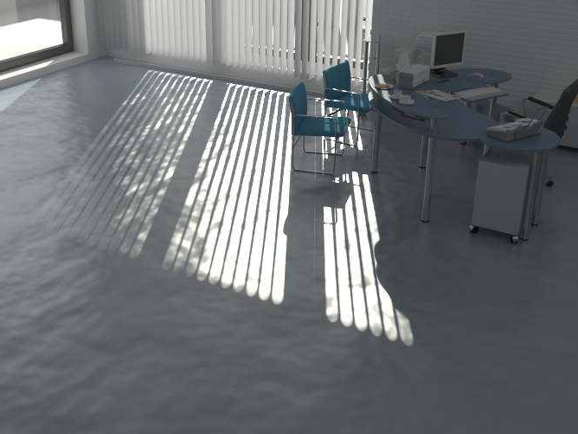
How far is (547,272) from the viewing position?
5.49 metres

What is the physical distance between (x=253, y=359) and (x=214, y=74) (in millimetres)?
6274

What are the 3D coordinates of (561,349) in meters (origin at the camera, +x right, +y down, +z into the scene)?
(1.61, 0.78, 4.66)

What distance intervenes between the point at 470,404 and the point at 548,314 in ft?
3.71

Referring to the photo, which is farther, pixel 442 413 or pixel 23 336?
pixel 23 336

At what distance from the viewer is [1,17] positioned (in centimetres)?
951

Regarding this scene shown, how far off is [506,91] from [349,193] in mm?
2615

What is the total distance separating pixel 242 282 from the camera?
5.27 metres

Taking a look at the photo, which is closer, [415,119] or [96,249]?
[96,249]

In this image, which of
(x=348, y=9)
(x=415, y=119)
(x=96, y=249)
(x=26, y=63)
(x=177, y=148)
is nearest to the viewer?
(x=96, y=249)

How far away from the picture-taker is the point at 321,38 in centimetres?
912

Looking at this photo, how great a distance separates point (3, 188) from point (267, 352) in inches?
130

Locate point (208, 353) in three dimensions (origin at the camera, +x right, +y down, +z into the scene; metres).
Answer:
(-0.48, 0.80, 4.54)

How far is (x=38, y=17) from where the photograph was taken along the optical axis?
1006cm

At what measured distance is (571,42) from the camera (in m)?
7.69

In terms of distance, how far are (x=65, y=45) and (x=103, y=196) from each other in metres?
4.82

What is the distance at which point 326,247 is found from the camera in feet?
18.9

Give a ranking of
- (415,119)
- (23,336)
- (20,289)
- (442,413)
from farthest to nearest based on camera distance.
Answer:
(415,119) → (20,289) → (23,336) → (442,413)

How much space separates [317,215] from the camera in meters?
6.26

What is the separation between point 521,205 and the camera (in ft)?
18.8

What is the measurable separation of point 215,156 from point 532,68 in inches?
135

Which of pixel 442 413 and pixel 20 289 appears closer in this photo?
pixel 442 413

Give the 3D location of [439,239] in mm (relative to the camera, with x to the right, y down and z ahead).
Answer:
(1144, 169, 5915)
